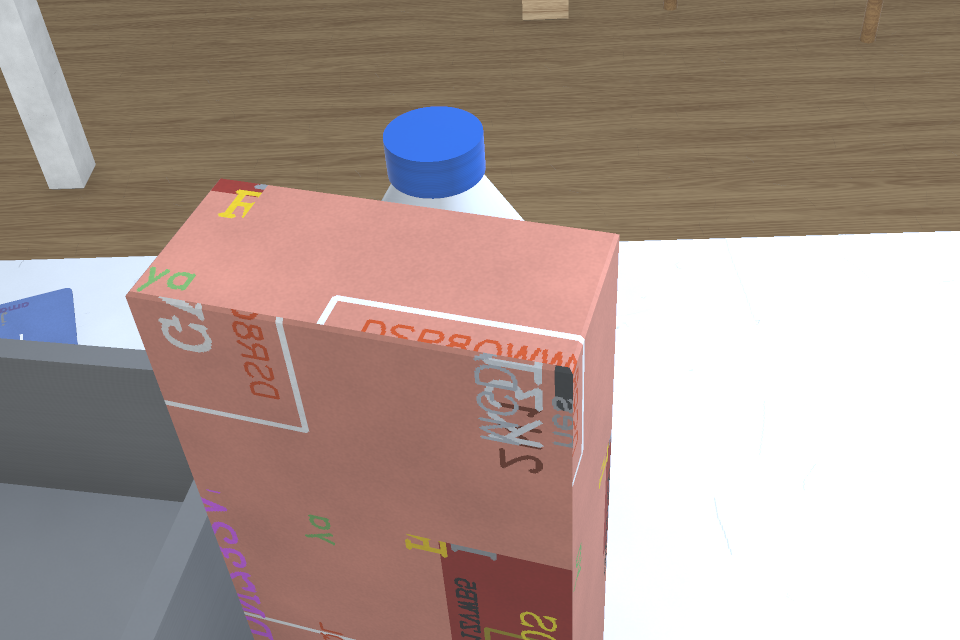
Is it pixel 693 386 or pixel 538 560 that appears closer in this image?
pixel 538 560

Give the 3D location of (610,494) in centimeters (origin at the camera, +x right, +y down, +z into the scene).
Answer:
(4.9, 6.5, 39.9)

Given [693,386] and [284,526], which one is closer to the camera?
[284,526]

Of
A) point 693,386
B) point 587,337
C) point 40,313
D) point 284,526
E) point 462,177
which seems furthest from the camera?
point 40,313

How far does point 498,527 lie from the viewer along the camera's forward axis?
233 mm

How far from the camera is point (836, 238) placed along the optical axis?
1.644 feet

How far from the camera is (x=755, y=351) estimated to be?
450 millimetres

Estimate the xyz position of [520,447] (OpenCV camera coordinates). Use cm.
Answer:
(0.8, 2.5, 21.2)

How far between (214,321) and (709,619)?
21.9 cm

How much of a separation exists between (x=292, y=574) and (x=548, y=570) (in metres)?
0.073

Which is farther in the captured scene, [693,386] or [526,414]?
[693,386]

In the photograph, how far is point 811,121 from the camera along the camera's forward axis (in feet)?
5.870

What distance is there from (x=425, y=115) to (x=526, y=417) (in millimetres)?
147

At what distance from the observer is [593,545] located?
0.872 feet

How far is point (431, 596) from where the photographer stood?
26.1 cm

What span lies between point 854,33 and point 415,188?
1.895m

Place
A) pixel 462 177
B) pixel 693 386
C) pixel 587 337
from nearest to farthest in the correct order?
pixel 587 337, pixel 462 177, pixel 693 386

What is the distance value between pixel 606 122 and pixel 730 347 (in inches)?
55.83

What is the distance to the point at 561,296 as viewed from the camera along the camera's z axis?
0.208m

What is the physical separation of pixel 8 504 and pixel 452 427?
26.5 centimetres

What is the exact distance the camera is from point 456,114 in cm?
32.4

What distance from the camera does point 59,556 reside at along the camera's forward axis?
38.9 centimetres

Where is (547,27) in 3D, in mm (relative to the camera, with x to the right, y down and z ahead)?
(131, -569, 2082)
